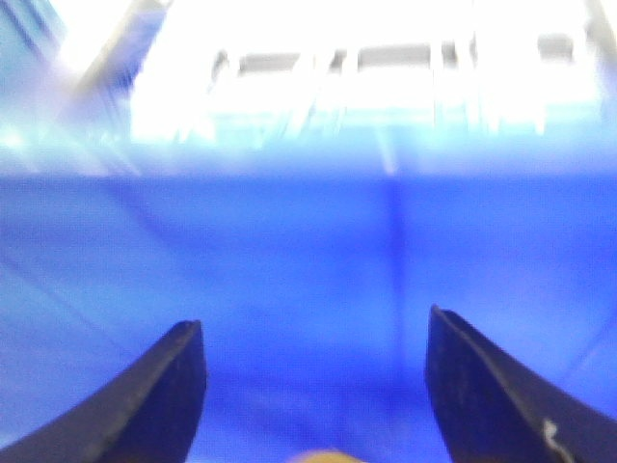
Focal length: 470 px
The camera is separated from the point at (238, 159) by 13.0 centimeters.
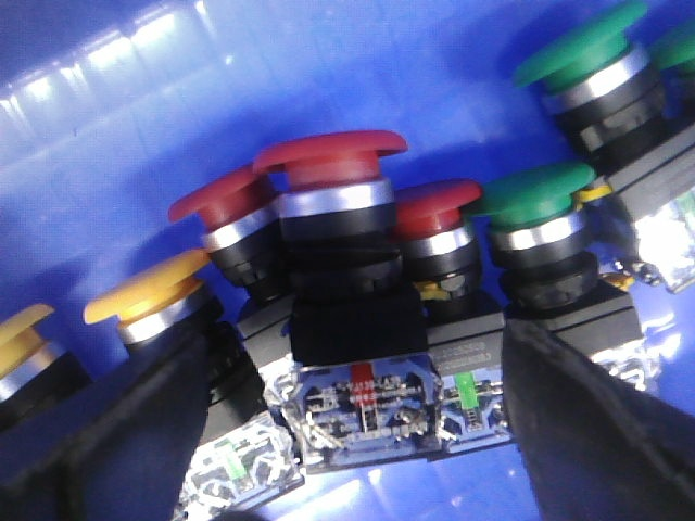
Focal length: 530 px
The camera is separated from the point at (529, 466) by 9.9 centimeters.
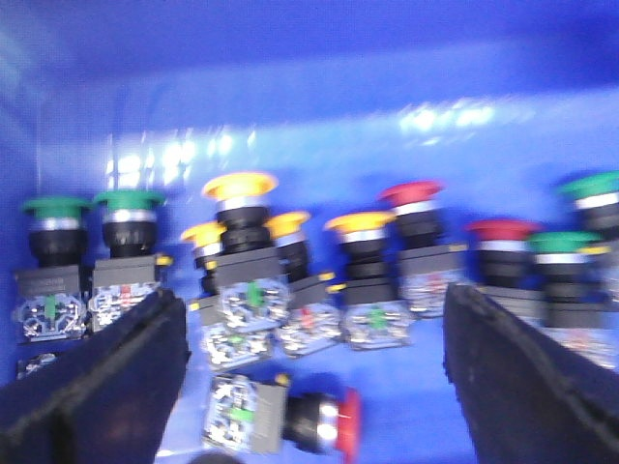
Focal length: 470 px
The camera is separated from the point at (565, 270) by 26.2 centimeters.
